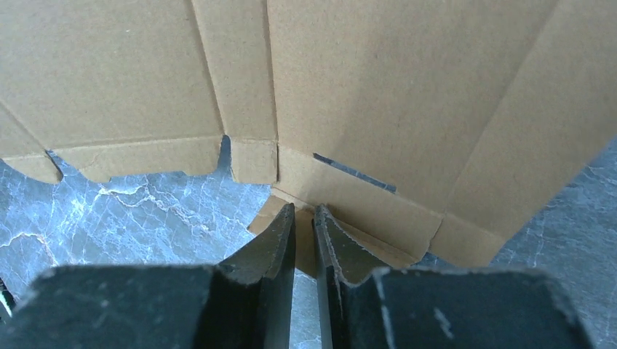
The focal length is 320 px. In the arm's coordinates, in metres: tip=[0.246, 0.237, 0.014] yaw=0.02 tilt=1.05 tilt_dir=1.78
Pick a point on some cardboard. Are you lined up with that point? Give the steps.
Cardboard: at (450, 94)
Spot straight below the gripper: (303, 210)
Error right in the image ~ 0.062 m
Error up in the image ~ 0.033 m
Image right, in the arm's axes = (cos(yaw), sin(yaw)) = (cos(0.02), sin(0.02)) = (1.000, 0.020)
Image up, in the arm's axes = (-sin(yaw), cos(yaw)) = (-0.020, 1.000)
Move = error right * image right + error up * image up = 0.062 * (1.000, 0.020) + 0.033 * (-0.020, 1.000) = (0.061, 0.034) m
Target = tip + move = (0.246, 0.237) + (0.061, 0.034) = (0.307, 0.271) m
Length of the move = sqrt(0.061**2 + 0.034**2) = 0.070 m
Lined up (within 0.02 m)? 0.070 >= 0.02, so no
